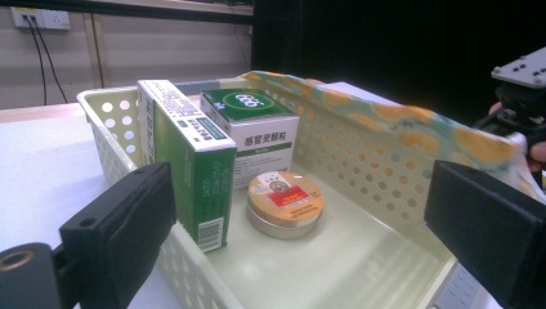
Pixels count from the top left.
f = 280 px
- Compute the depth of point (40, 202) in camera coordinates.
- 24.1 cm
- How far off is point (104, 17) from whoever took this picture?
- 126.3 cm
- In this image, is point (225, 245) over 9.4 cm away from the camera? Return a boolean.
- True
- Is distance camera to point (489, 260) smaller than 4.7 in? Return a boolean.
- True
